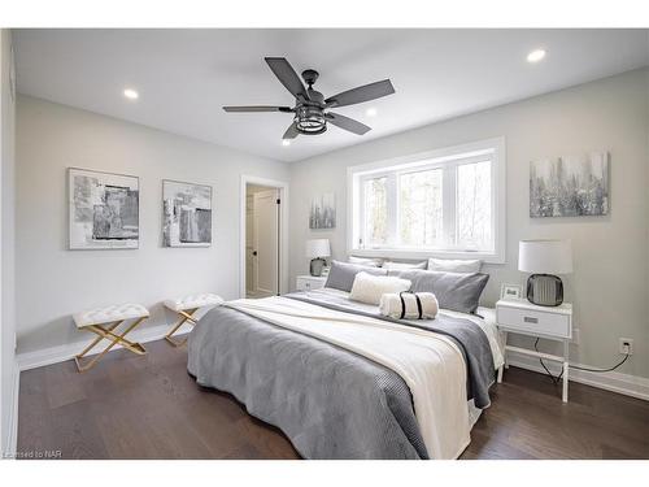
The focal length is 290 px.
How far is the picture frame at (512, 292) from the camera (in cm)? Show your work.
Endpoints: (500, 291), (522, 291)
True span ≈ 20.6 cm
Span in the image = 522 − 500 = 22 px
Distance = focal length × true span / span in the image = 290 × 20.6 / 22 = 271.5 cm
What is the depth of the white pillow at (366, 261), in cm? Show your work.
Endpoints: (348, 259), (381, 263)
True span ≈ 42.1 cm
Span in the image = √((381 − 348)² + (263 − 259)²) = 33 px
Distance = focal length × true span / span in the image = 290 × 42.1 / 33 = 370.0 cm
